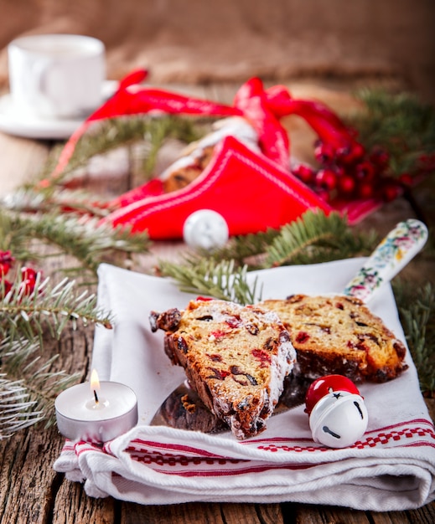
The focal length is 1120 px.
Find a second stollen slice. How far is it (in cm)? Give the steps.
Position in the image: (230, 357)
Opposite edges: (185, 309), (274, 406)
Span in pixels = sqrt((274 - 185)^2 + (406 - 309)^2) = 132 px
Actual span ≈ 6.2 cm
Depth = focal length * actual span / span in pixels = 1120 * 6.2 / 132 = 52.6 cm
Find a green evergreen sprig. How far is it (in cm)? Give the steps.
Position in the image: (278, 253)
Opposite edges: (164, 274), (374, 233)
Span in pixels = sqrt((374 - 164)^2 + (274 - 233)^2) = 214 px
Actual span ≈ 12.7 cm
Depth = focal length * actual span / span in pixels = 1120 * 12.7 / 214 = 66.5 cm
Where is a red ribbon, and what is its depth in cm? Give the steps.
Position in the image: (244, 105)
Opposite edges: (98, 110), (342, 122)
Span in pixels = sqrt((342 - 98)^2 + (122 - 110)^2) = 244 px
Actual span ≈ 17.5 cm
Depth = focal length * actual span / span in pixels = 1120 * 17.5 / 244 = 80.3 cm
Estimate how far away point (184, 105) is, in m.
0.80
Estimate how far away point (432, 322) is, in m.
0.62
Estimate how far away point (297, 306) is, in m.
0.58
